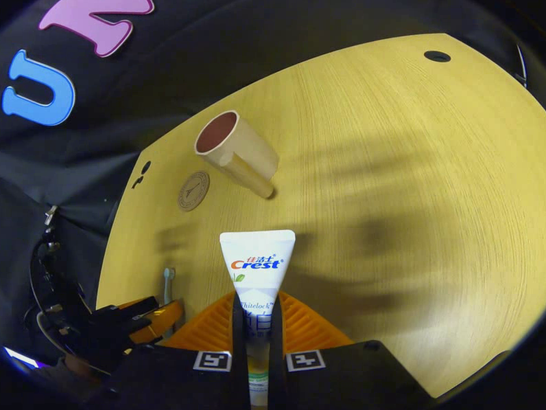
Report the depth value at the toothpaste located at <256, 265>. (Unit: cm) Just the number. 12.6
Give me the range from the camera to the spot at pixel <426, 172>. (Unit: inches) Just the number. 7.3
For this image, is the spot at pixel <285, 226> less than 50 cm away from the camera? Yes.
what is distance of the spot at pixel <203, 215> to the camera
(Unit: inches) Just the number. 13.6
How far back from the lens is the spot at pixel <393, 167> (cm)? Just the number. 20.9
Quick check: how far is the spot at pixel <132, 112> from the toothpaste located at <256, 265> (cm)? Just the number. 61.9
